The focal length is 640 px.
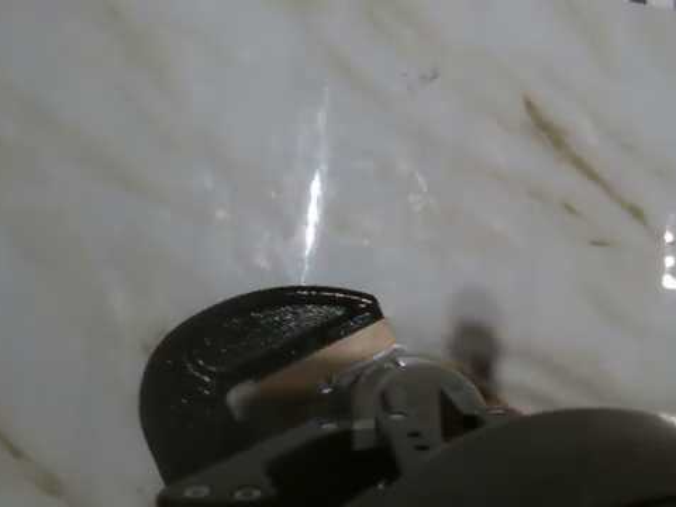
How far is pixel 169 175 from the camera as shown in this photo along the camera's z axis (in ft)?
1.12

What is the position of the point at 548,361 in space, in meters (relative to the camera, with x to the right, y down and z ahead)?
(0.115, 0.059, 0.354)

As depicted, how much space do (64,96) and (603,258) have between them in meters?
0.31

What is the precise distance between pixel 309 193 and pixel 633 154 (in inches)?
7.14

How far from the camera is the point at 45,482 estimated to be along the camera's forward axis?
0.33 meters

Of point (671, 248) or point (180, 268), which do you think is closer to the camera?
point (180, 268)

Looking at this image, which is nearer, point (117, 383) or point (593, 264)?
point (117, 383)

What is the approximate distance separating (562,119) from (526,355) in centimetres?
13.2

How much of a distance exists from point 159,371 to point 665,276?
0.28 meters

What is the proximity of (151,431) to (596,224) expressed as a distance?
263 mm

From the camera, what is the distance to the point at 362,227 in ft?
1.14

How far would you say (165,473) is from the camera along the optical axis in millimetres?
323

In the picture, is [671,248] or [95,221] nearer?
[95,221]

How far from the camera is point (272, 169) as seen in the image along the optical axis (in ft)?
1.13

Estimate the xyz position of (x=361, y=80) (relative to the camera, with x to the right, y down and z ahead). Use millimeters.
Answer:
(13, -95, 351)

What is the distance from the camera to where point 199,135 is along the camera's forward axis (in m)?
0.34

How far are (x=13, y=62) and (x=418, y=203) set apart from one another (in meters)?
0.23

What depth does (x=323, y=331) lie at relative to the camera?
1.072ft

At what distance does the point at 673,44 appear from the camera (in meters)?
0.37

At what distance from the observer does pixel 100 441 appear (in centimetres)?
33.3

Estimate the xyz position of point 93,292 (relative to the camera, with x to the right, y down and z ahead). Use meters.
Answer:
(-0.130, 0.021, 0.334)
